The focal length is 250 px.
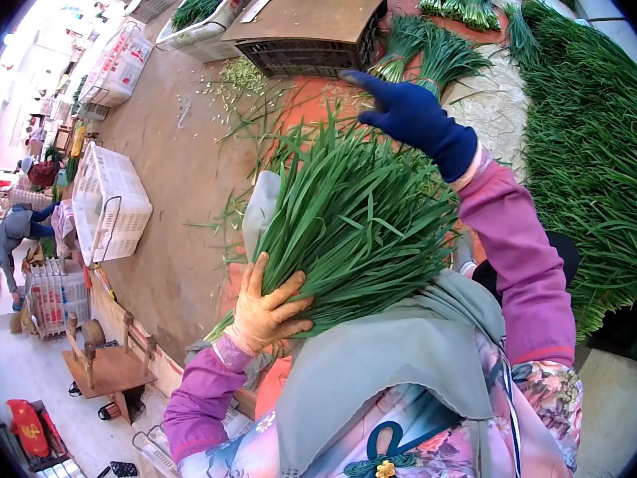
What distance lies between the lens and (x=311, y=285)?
33.1cm

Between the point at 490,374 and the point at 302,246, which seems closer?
the point at 490,374

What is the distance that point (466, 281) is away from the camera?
397 millimetres

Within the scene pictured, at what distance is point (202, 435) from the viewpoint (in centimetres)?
21.4

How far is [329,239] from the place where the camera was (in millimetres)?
328

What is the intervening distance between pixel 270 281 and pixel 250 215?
136 millimetres

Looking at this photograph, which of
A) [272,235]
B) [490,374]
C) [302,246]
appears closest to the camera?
[490,374]

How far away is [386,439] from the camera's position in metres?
0.156

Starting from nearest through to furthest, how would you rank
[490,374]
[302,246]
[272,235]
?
[490,374]
[302,246]
[272,235]

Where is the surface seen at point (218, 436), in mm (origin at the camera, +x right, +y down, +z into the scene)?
(-136, 263, 226)

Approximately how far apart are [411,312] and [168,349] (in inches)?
56.75

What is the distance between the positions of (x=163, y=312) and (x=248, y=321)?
1197 millimetres

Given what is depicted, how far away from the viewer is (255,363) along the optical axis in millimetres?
932

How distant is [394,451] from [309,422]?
0.089m

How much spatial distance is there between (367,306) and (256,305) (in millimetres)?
168

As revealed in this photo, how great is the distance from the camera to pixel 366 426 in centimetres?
17.8

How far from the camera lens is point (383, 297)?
1.193 ft

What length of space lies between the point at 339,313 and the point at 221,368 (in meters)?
0.205

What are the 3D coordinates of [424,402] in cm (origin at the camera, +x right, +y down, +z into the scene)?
(10.2, 15.8, 18.1)

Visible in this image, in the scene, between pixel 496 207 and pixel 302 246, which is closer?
pixel 496 207

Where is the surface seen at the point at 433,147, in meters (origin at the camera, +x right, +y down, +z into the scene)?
(0.118, -0.094, 0.218)

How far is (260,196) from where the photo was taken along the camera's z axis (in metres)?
0.445
